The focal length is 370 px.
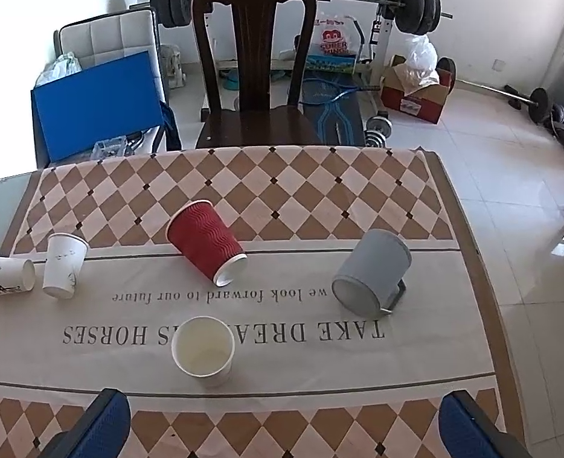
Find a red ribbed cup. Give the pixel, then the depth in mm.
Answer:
[206,242], 522 mm

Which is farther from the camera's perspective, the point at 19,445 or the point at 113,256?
the point at 113,256

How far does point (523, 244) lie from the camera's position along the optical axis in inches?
61.05

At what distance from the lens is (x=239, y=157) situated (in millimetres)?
737

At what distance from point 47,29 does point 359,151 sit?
1.25 meters

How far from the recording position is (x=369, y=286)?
47.5 cm

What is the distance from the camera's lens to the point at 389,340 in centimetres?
50.7

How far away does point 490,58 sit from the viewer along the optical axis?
2.26 m

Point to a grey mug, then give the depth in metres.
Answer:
(372, 272), 0.488 metres

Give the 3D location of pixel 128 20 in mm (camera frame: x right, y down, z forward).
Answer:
(-560, -802, 1148)

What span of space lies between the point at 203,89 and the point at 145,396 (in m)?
2.16

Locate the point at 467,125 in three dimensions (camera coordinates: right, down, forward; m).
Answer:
(1.184, -0.706, 2.139)

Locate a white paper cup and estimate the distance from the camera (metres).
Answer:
[203, 350], 0.472 metres

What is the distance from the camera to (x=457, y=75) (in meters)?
2.41

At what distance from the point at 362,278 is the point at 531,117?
9.217 ft

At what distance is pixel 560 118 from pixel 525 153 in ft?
2.35

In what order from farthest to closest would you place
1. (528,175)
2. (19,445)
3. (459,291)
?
(528,175) > (459,291) > (19,445)

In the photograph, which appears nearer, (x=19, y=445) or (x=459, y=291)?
(x=19, y=445)

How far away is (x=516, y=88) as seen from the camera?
7.949ft

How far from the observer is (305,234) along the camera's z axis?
621 millimetres
